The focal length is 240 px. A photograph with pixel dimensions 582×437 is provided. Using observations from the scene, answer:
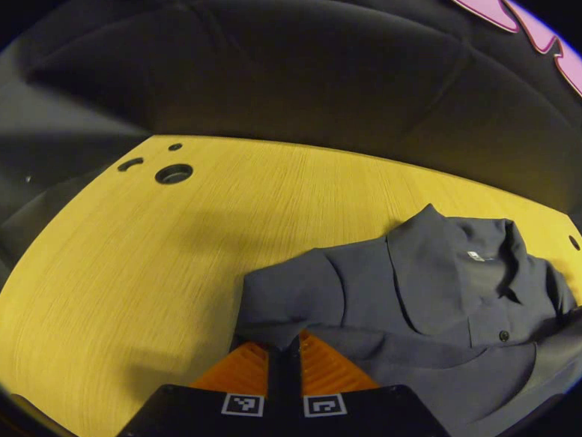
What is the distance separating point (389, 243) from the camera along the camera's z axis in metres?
0.21

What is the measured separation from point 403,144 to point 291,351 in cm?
33.6

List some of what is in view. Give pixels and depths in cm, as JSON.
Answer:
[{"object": "grey collared shirt", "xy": [407, 303], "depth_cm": 16.6}, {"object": "wooden table", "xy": [144, 264], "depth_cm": 18.0}]

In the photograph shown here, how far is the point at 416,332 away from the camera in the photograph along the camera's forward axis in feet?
0.48

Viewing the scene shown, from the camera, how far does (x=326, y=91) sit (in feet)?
0.86

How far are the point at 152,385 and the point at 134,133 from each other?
451mm

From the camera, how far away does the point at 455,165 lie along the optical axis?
326mm

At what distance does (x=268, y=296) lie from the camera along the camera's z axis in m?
0.17

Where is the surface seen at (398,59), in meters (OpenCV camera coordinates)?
(0.126, -0.211, 0.199)

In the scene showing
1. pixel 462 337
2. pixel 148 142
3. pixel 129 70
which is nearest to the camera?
pixel 462 337

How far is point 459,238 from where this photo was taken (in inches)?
8.59

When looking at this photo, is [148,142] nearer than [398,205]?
No

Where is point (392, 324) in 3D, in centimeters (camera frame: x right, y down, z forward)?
(7.7, 9.0, 15.3)

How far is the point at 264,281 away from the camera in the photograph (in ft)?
0.58

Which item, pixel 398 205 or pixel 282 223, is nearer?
pixel 282 223

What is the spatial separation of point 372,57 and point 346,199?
199 mm

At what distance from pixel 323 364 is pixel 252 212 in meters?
0.18

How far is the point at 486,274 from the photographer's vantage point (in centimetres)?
18.3
